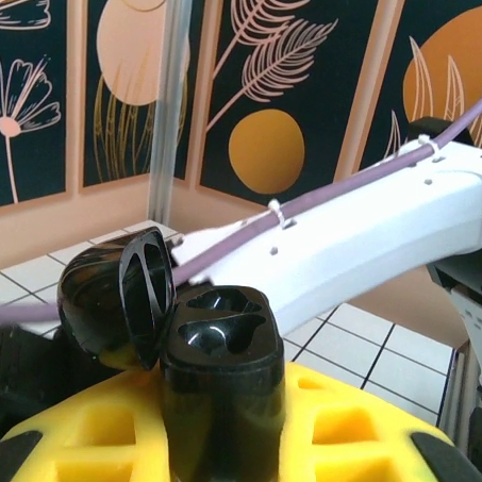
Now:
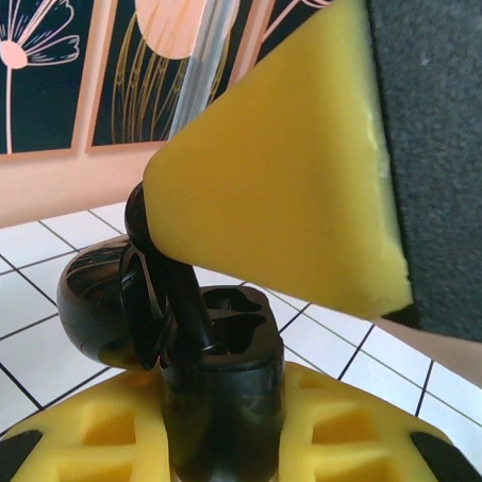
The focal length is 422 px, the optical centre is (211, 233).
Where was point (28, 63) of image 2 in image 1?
[21, 130]
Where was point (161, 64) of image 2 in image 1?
[131, 111]
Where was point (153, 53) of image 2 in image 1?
[123, 104]
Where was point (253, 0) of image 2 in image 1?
[200, 46]
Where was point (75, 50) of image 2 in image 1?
[57, 114]
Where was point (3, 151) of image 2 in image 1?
[11, 202]
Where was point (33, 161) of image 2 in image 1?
[36, 206]
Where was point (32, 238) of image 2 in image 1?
[43, 269]
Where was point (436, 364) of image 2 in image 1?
[397, 326]
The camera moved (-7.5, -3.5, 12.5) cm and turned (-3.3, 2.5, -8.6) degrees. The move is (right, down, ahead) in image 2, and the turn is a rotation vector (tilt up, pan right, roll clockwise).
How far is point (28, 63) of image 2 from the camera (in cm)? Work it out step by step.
In image 1: (21, 130)
Lens distortion: small
With the camera's turn undone = (21, 130) rotated by (3.3, -2.5, 8.6) degrees = (15, 72)
Shift in x = 15 − 28 = -13 px
Pixels from centre = 15 − 211 = -196 px
Depth = (focal length × move right − pixels from centre × move ahead) / shift = (422 × (-7.5) − (-196) × 12.5) / (-13) = (-3165 − (-2450)) / (-13) = -715 / (-13) = 55.0 cm
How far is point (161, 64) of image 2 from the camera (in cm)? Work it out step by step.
In image 1: (131, 111)
Lens distortion: small
With the camera's turn undone = (131, 111) rotated by (3.3, -2.5, 8.6) degrees = (132, 71)
Shift in x = 132 − 161 = -29 px
Pixels from centre = 132 − 211 = -79 px
Depth = (focal length × move right − pixels from centre × move ahead) / shift = (422 × (-7.5) − (-79) × 12.5) / (-29) = (-3165 − (-987.5)) / (-29) = -2177.5 / (-29) = 75.1 cm
